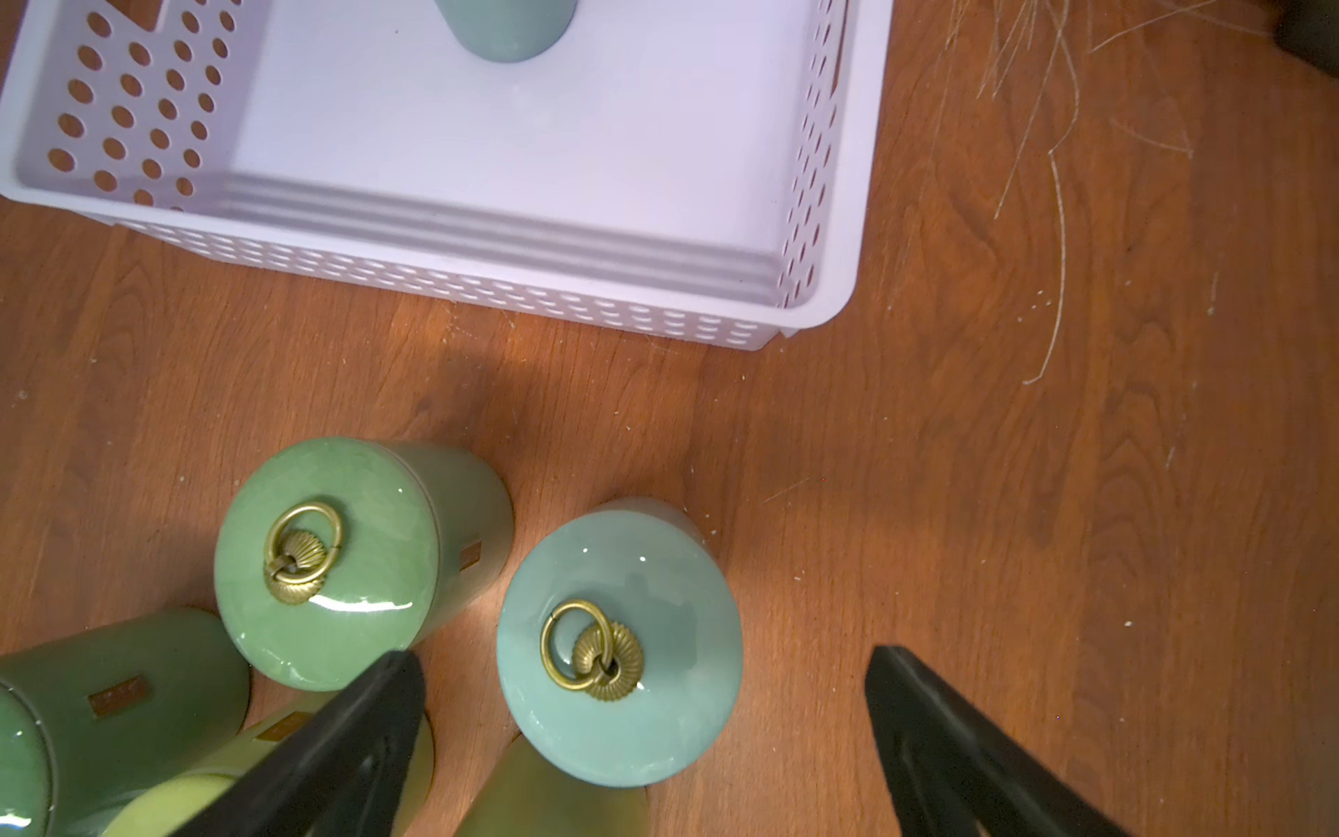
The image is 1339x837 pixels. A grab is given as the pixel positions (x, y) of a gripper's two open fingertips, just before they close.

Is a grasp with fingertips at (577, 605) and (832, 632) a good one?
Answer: No

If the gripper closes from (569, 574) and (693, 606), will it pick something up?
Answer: No

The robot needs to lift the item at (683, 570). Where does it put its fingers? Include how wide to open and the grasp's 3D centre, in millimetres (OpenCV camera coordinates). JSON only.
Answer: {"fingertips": [[506, 580], [747, 678]], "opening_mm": 90, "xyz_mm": [-9, 70, 164]}

